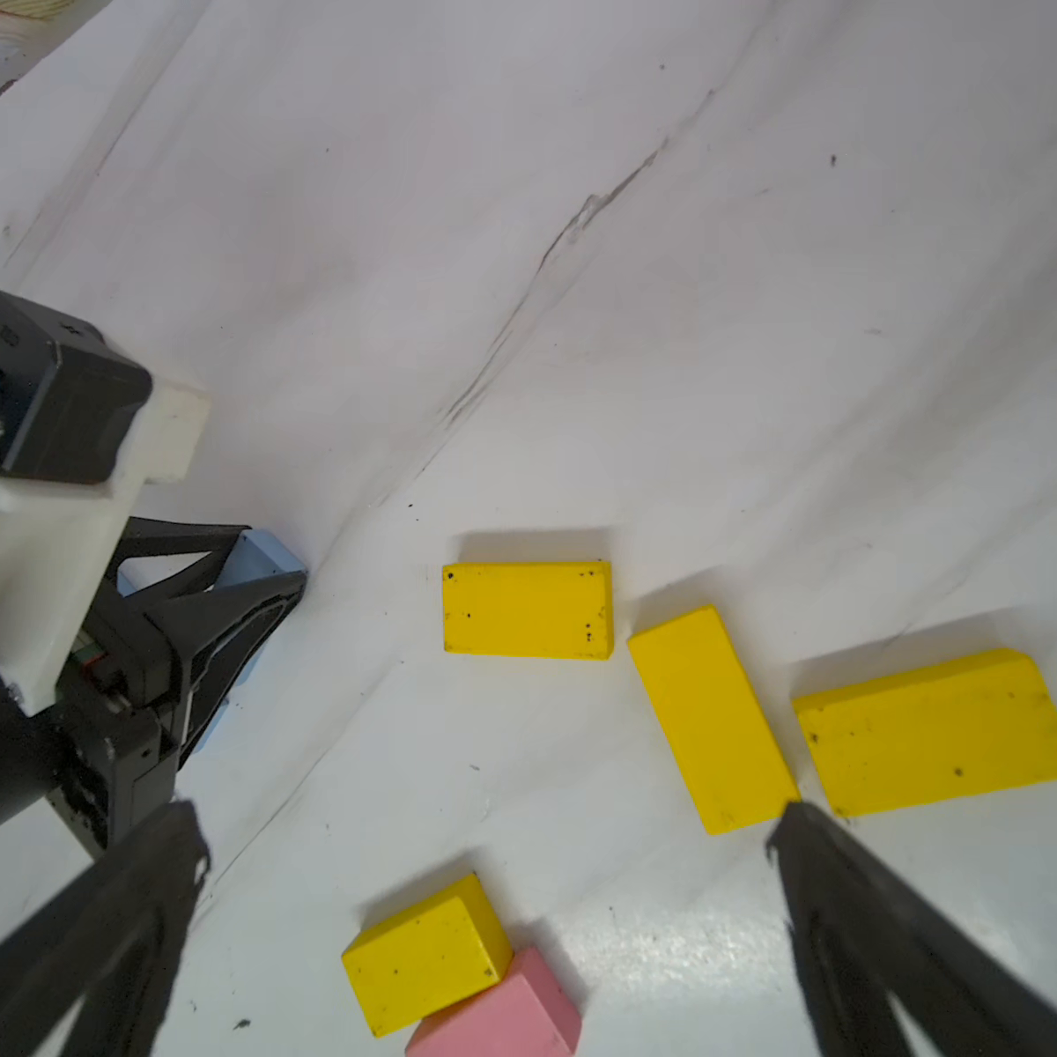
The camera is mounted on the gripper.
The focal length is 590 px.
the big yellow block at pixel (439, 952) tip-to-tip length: 64 millimetres
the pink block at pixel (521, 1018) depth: 203 millimetres
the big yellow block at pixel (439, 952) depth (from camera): 216 millimetres
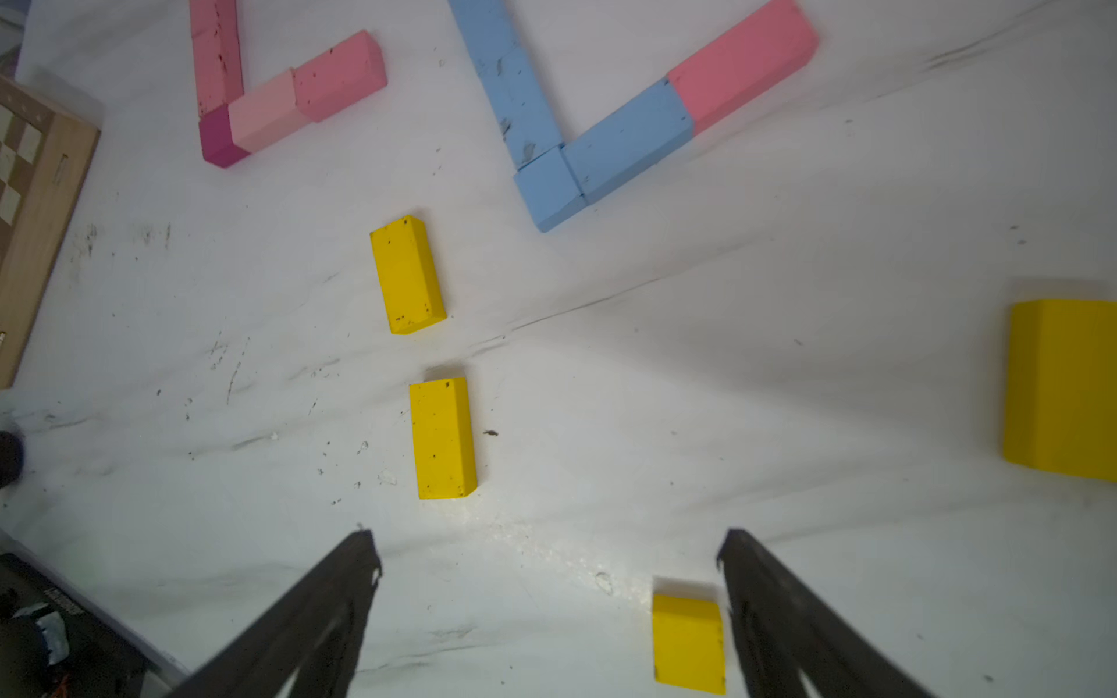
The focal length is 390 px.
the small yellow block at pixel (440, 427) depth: 216 millimetres
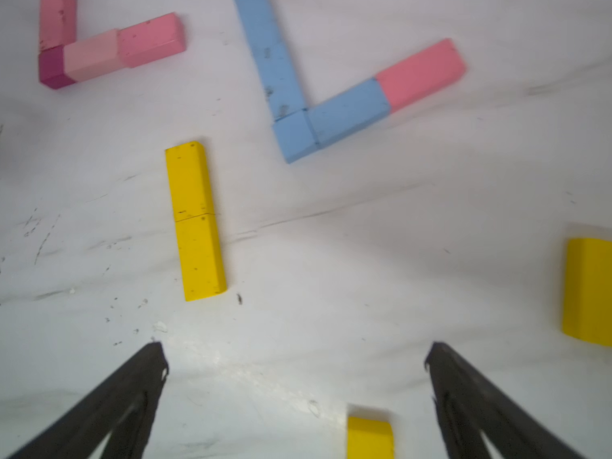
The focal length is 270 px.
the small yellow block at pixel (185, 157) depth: 228 millimetres
